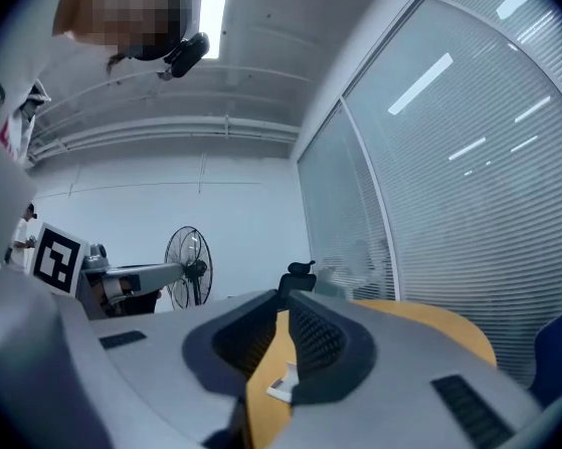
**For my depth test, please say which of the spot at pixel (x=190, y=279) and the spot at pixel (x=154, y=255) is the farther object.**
The spot at pixel (x=154, y=255)

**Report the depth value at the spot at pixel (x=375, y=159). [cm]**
Approximately 86 cm

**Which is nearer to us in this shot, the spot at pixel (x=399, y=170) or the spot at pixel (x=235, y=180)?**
The spot at pixel (x=399, y=170)

